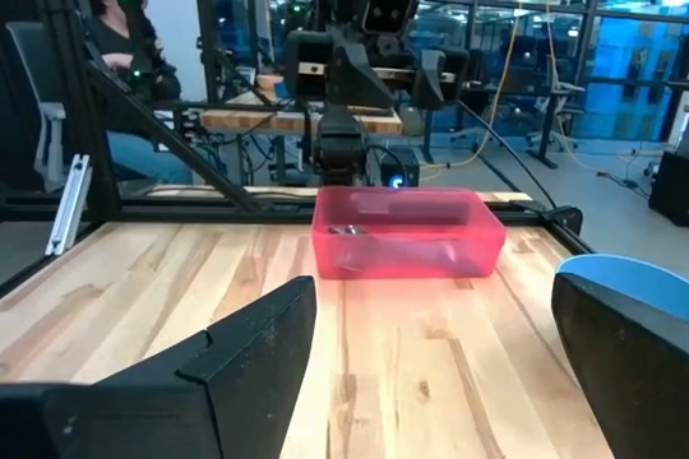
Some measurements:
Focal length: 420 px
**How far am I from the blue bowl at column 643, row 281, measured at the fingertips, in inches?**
Approximately 17.4 inches.

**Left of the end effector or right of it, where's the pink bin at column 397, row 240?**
Left.

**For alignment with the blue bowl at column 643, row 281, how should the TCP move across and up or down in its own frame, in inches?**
Right: 10.1 inches; down: 6.5 inches.

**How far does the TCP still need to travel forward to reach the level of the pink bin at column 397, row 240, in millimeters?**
Approximately 383 millimeters.

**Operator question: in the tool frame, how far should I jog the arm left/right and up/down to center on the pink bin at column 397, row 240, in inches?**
Left: 0.8 inches; down: 5.6 inches.

